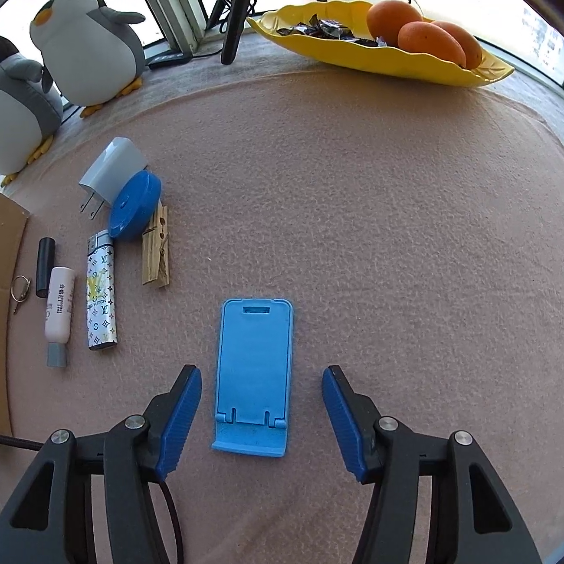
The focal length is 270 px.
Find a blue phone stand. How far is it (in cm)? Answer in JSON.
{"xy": [255, 339], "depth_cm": 13.0}
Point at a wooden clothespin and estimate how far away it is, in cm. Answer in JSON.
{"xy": [158, 247], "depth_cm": 14.5}
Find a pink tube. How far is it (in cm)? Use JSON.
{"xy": [59, 304], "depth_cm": 14.8}
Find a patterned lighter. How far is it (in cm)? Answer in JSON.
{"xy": [101, 295], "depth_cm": 14.8}
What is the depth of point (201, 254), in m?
0.15
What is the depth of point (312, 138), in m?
0.16
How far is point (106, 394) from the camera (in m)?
0.14
